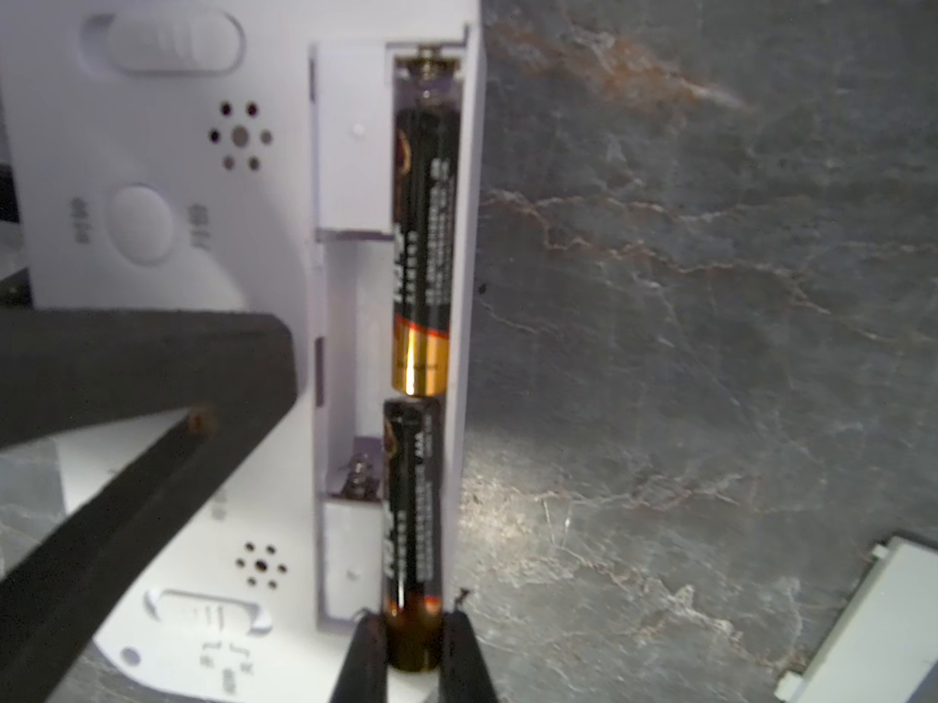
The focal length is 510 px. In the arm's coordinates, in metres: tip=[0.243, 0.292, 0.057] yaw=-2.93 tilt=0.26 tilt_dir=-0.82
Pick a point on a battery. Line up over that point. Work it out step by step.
Battery: pixel (428, 89)
Where the gripper would land: (407, 648)
Offset right in the image ≈ 0.002 m
Offset up in the image ≈ 0.090 m
Image right, in the arm's axes = (cos(yaw), sin(yaw)) = (cos(-2.93), sin(-2.93)) = (-0.978, -0.210)
Image up, in the arm's axes = (-sin(yaw), cos(yaw)) = (0.210, -0.978)
Move = offset right × image right + offset up × image up = 0.002 × (-0.978, -0.210) + 0.090 × (0.210, -0.978) = (0.017, -0.088) m
New position = tip + move = (0.243, 0.292) + (0.017, -0.088) = (0.260, 0.204) m
Length of the move = √(0.017² + (-0.088)²) = 0.090 m
Lined up before moving (within 0.02 m)? 0.090 ≥ 0.02, so no
